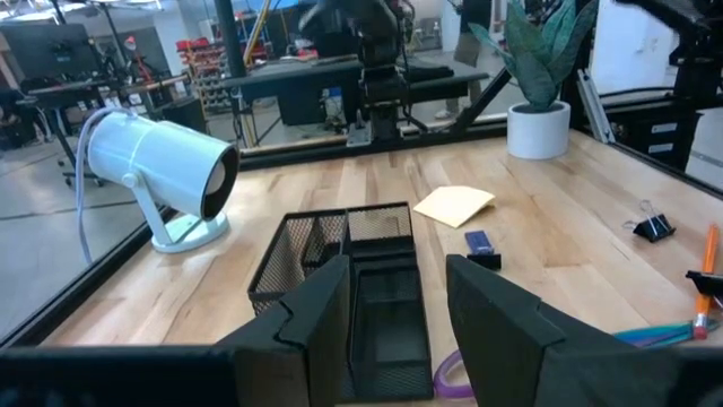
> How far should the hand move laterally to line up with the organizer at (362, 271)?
Looks like 1.4 centimetres left.
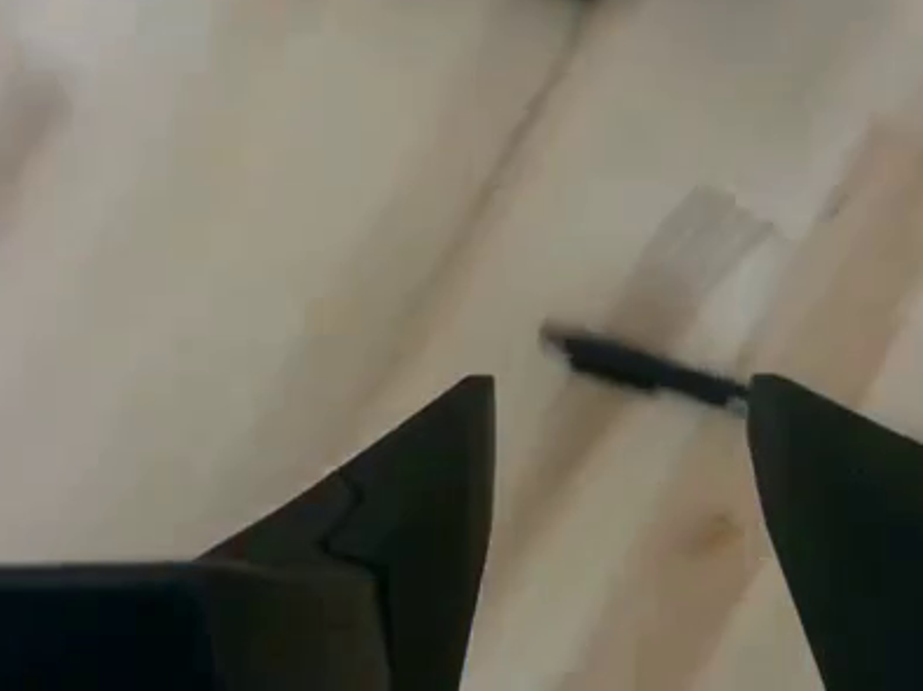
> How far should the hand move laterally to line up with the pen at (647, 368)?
Looks like 2.2 centimetres right.
